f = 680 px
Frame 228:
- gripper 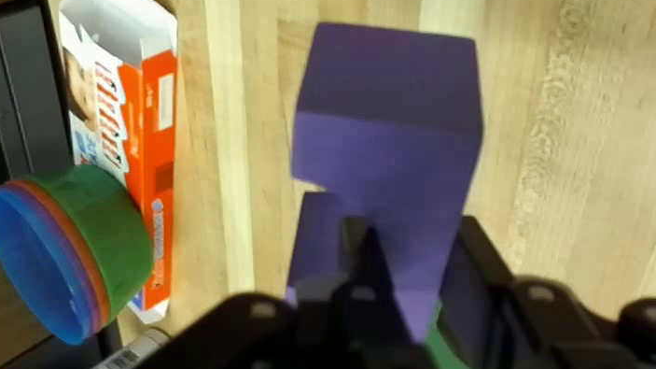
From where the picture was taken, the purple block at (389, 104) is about 15 cm away.
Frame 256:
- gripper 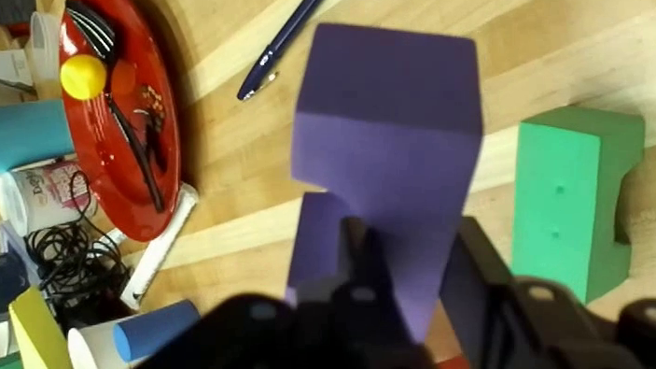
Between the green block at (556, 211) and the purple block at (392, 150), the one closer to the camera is the purple block.
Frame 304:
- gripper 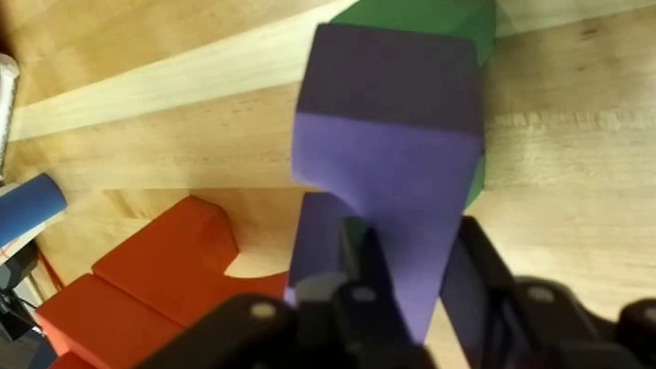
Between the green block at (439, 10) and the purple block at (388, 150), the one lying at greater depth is the green block.
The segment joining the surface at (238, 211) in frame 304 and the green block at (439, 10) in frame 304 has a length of 21 cm.
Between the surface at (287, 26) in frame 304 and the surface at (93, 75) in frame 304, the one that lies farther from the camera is the surface at (93, 75) in frame 304.
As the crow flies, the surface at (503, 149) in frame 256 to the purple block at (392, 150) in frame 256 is 21 cm.
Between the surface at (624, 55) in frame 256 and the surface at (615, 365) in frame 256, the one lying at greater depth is the surface at (624, 55) in frame 256.
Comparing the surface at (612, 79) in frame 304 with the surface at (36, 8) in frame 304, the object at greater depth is the surface at (36, 8) in frame 304.
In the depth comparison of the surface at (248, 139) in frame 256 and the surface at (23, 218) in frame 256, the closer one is the surface at (248, 139) in frame 256.
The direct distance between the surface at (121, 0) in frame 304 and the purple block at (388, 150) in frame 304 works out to 24 cm.
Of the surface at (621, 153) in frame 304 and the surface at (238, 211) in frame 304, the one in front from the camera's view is the surface at (621, 153) in frame 304.
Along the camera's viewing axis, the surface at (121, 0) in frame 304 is 34 cm out.
